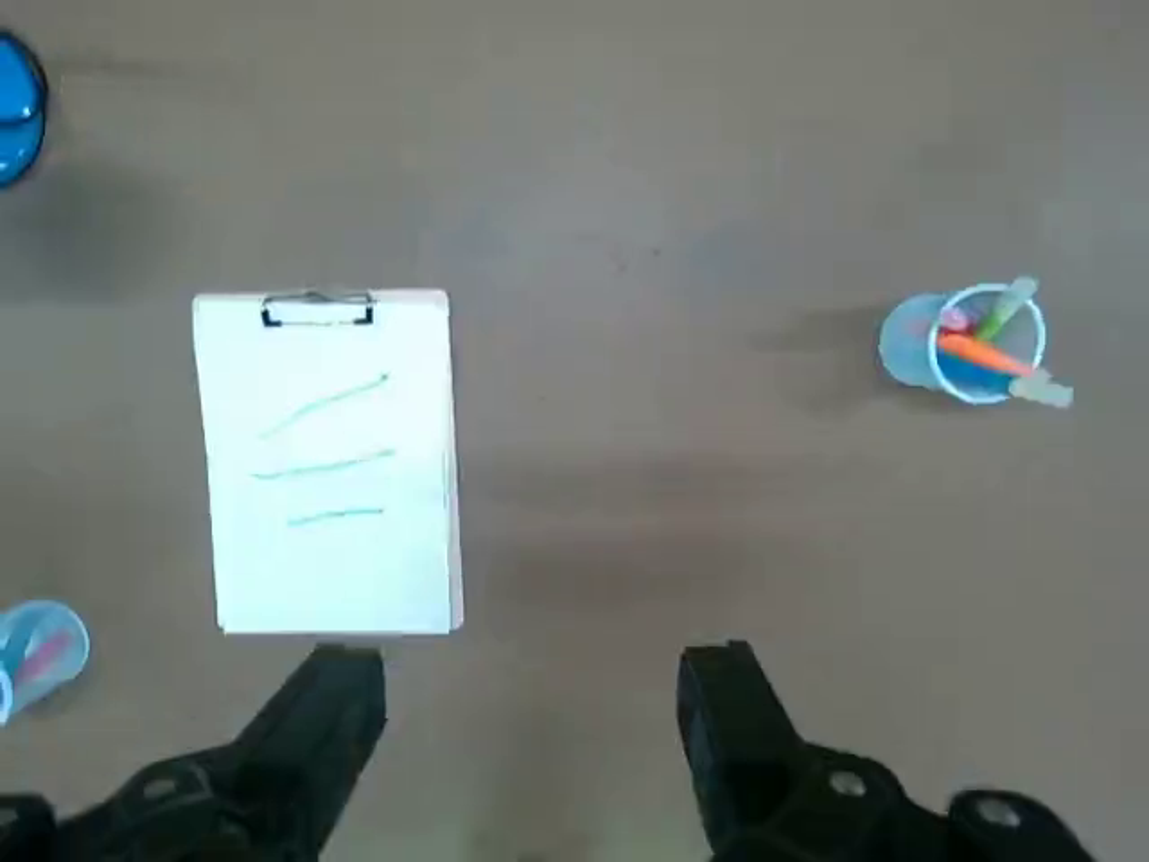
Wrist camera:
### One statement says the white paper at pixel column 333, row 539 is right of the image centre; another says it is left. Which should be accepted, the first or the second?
The second

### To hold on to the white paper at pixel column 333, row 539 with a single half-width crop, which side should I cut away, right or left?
Right

